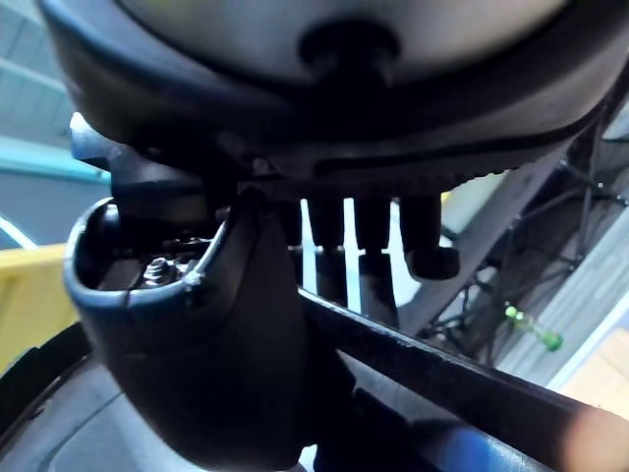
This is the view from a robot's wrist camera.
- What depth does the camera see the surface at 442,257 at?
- The depth is 0.135 m.
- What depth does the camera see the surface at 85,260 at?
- The depth is 0.066 m.
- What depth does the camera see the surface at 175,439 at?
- The depth is 0.063 m.
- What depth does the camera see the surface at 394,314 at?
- The depth is 0.118 m.
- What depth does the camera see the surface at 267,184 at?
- The depth is 0.066 m.
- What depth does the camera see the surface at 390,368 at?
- The depth is 0.066 m.
